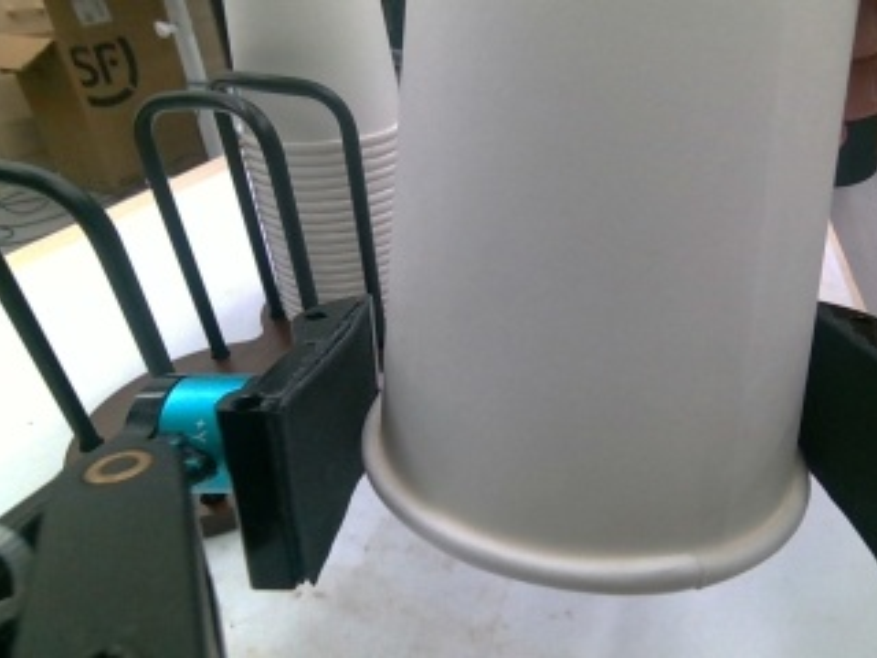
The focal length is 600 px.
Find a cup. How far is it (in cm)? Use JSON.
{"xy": [601, 275], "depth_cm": 6.7}
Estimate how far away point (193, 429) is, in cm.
8.1
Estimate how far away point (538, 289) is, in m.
0.068
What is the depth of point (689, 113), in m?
0.063
